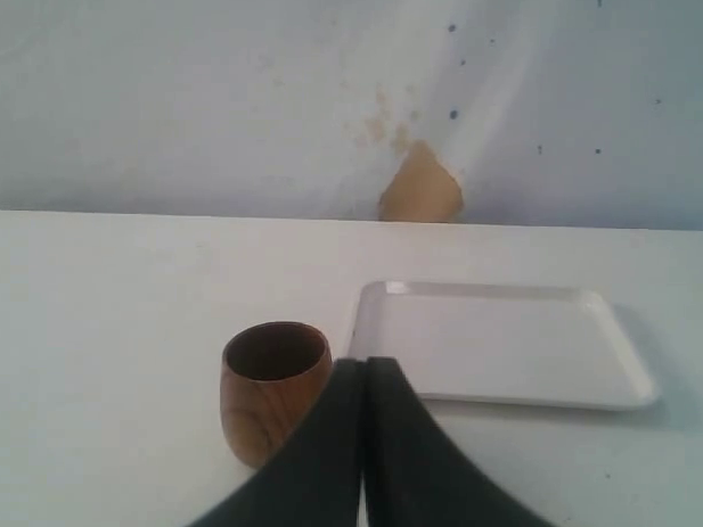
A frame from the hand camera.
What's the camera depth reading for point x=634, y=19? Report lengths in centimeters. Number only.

63.1

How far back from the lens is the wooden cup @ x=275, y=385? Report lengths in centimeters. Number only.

32.0

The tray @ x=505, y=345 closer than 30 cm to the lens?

no

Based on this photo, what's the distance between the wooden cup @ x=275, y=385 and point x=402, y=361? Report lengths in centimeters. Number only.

16.8

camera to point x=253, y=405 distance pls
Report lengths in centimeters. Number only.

32.6

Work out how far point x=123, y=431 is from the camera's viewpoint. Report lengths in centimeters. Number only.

39.9

